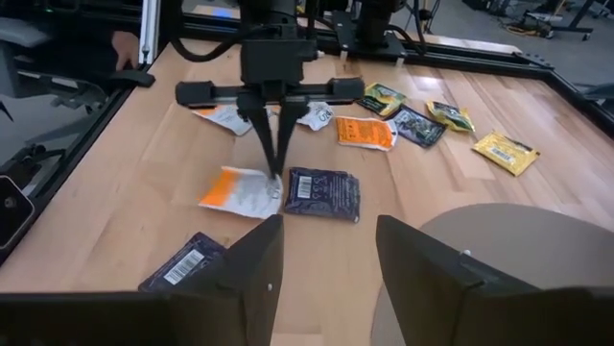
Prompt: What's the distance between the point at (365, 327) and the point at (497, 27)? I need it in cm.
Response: 455.8

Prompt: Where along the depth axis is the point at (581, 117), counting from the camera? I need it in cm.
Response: 52.7

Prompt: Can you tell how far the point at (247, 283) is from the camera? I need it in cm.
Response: 6.1

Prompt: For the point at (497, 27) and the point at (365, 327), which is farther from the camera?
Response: point at (497, 27)

